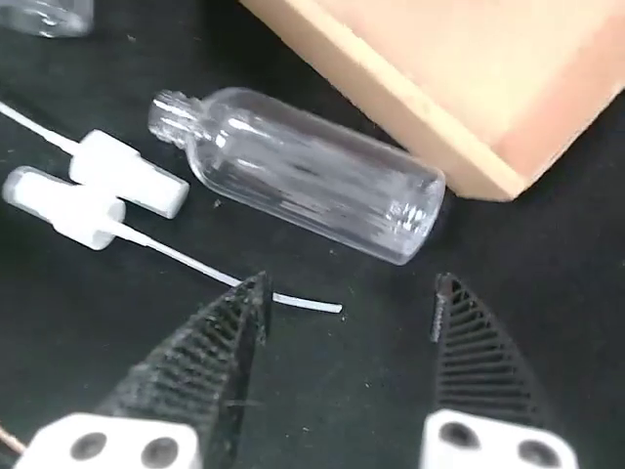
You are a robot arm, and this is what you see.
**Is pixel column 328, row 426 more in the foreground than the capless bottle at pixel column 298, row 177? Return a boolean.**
False

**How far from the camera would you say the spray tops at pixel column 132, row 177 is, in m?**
0.175

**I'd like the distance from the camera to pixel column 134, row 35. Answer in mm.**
184

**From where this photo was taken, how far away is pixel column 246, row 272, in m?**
0.194

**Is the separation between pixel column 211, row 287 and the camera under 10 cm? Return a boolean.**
False

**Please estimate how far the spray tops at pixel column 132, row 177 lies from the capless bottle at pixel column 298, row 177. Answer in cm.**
6.7

